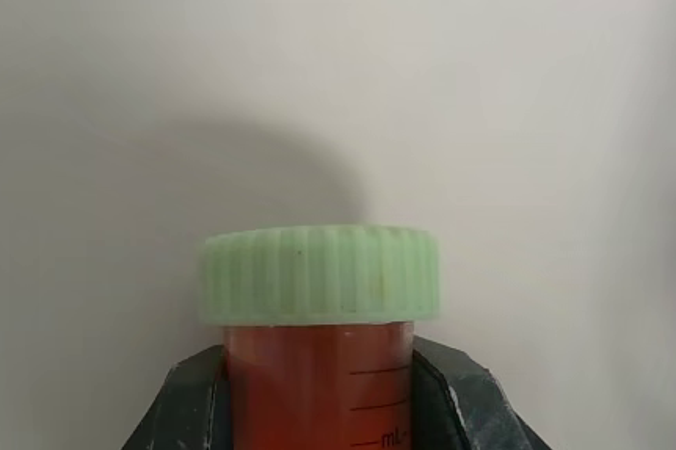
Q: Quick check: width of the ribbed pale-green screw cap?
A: 1.2 cm
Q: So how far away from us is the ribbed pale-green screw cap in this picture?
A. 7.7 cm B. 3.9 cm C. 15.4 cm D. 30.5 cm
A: A
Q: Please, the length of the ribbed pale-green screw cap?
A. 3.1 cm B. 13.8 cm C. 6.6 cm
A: A
